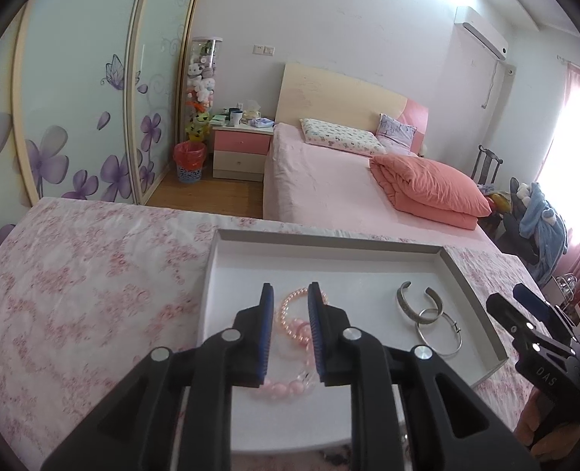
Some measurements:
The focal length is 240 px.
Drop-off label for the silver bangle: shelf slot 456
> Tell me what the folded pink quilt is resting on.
The folded pink quilt is on the bed.
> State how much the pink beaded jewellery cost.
Can't tell from the photo.
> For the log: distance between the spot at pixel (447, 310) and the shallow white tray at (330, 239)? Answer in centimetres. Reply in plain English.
Somewhere around 19.1 cm.
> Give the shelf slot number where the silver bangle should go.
The silver bangle should go in shelf slot 456.
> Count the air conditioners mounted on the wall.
There is one air conditioner on the wall.
